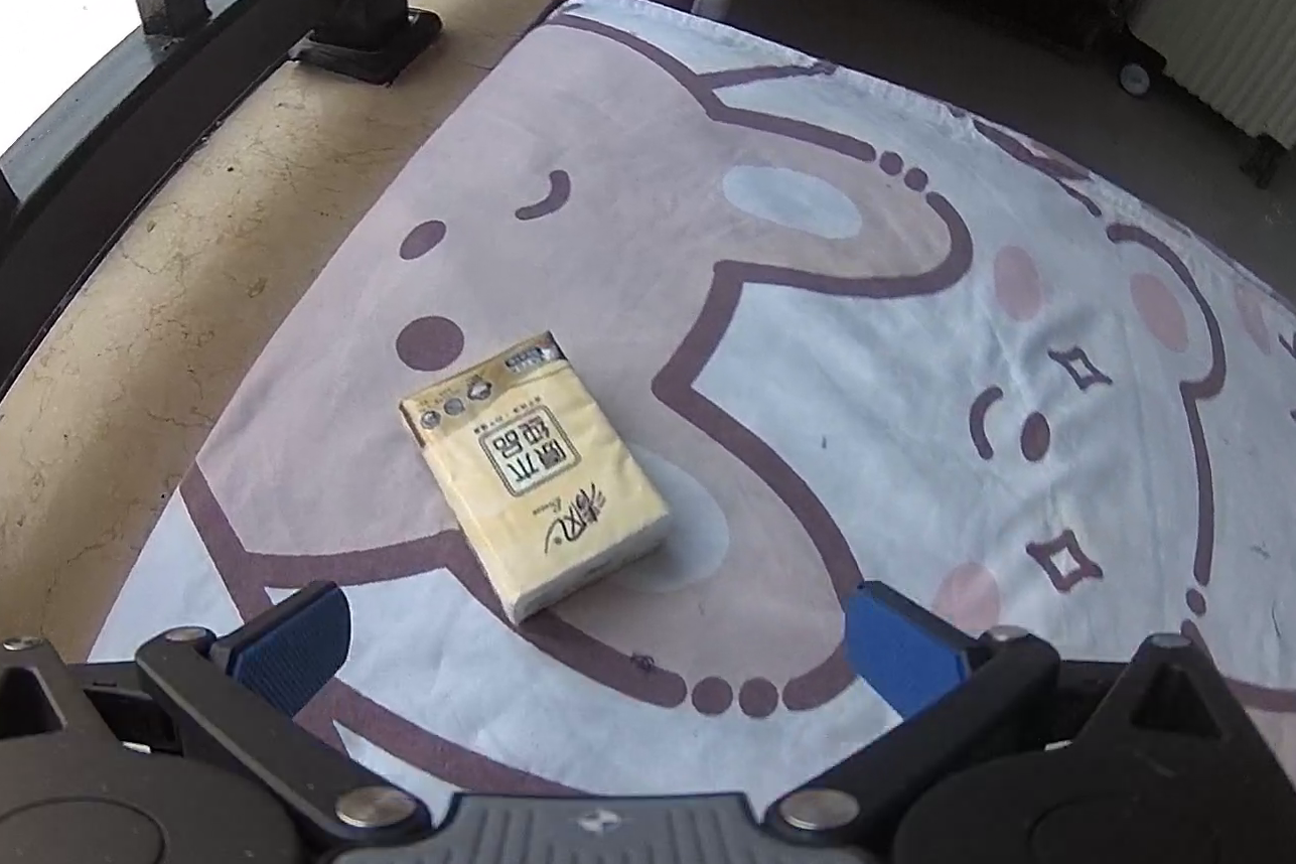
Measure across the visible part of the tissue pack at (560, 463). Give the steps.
Physical size ≈ 5.4 cm
Opposite edges: (454, 517), (619, 434)
Apparent size = √((619 - 454)² + (517 - 434)²) = 185 px
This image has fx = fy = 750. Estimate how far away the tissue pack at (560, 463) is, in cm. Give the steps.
Depth = focal length · physical size / apparent size = 750 · 5.4 / 185 = 21.9 cm
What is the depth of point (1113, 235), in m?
0.339
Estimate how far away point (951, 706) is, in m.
0.076
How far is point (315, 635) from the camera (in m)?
0.117
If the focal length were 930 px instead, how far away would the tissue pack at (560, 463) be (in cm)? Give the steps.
Depth = focal length · physical size / apparent size = 930 · 5.4 / 185 = 27.1 cm
